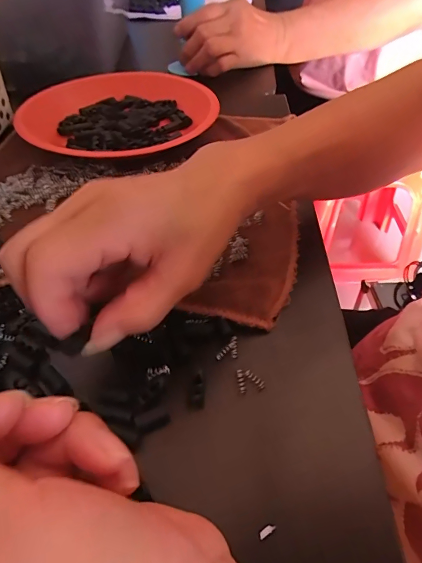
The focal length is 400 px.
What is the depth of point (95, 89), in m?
0.394
